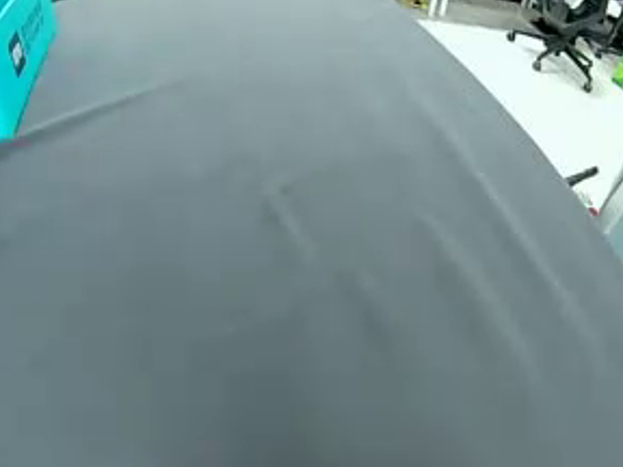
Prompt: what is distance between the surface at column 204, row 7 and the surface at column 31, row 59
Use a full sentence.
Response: The distance separating the surface at column 204, row 7 and the surface at column 31, row 59 is roughly 0.326 meters.

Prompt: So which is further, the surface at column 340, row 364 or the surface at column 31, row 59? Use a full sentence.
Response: Between the surface at column 340, row 364 and the surface at column 31, row 59, the more distant from the lens is the surface at column 31, row 59.

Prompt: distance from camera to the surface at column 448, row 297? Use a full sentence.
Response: Along the camera's viewing axis, the surface at column 448, row 297 is 0.378 meters out.

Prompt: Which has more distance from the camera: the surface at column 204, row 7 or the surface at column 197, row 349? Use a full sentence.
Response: Between the surface at column 197, row 349 and the surface at column 204, row 7, the one lying at greater depth is the surface at column 204, row 7.

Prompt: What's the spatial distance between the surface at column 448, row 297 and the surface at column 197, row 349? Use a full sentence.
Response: Measured point to point, the surface at column 448, row 297 and the surface at column 197, row 349 are 0.213 meters apart.

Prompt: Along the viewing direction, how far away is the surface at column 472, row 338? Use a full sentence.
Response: The camera is separated from the surface at column 472, row 338 by 0.354 meters.

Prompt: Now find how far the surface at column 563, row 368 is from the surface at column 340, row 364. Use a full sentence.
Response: The vector from the surface at column 340, row 364 to the surface at column 563, row 368 has a length of 0.201 meters.

